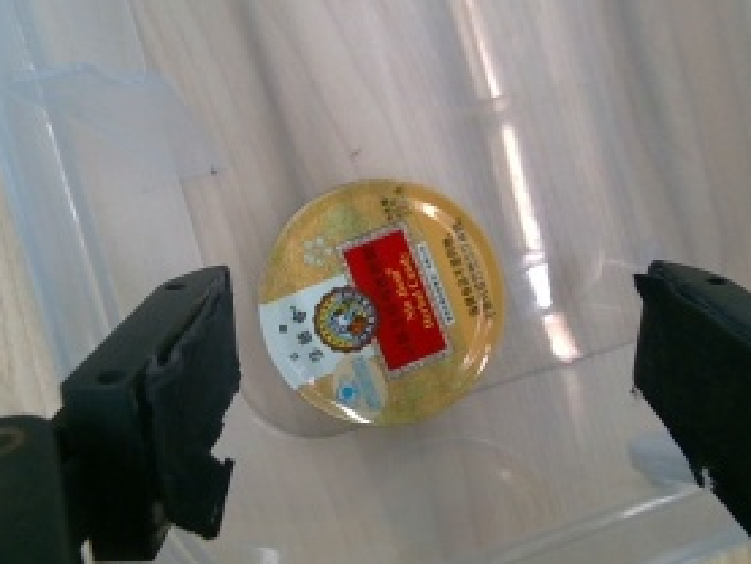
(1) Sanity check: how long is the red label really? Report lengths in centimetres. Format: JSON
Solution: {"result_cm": 3.5}
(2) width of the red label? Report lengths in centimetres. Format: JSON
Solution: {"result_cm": 1.5}
